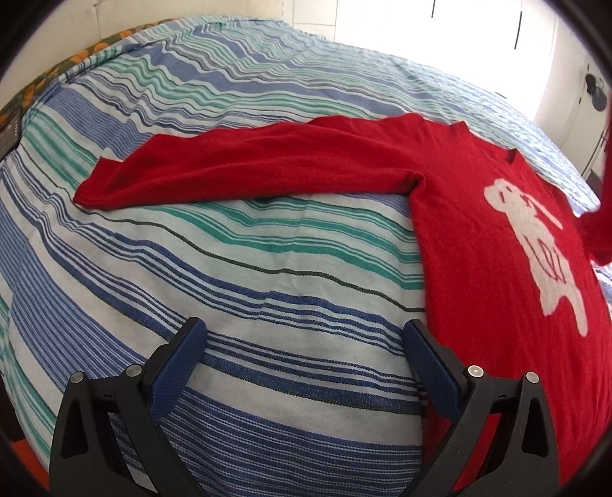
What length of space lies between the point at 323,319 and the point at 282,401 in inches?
1.72

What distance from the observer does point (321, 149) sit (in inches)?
7.32

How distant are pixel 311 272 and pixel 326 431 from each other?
0.080 m

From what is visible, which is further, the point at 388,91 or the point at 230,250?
the point at 388,91

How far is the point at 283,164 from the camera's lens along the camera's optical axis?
0.169 m

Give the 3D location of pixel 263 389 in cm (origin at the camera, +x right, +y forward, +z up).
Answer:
(-1.8, 9.4, -5.9)

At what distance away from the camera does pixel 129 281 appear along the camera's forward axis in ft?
0.375

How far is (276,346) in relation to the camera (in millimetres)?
105

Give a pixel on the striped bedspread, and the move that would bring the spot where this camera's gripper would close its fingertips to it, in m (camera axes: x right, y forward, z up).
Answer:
(237, 268), offset (-0.036, -0.003, 0.029)

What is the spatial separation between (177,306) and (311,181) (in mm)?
119

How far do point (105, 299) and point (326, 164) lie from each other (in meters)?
0.183

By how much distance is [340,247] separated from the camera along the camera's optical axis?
13.5cm

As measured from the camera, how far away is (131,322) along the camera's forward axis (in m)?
0.103

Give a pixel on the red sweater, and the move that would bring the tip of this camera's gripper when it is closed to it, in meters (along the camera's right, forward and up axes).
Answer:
(478, 237), offset (0.133, 0.014, 0.050)

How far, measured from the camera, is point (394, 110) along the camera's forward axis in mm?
279

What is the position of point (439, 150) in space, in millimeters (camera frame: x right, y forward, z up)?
(156, 219, 123)

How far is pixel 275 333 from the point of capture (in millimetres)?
108

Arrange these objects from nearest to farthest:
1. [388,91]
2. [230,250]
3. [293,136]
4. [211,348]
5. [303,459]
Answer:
[303,459] → [211,348] → [230,250] → [293,136] → [388,91]
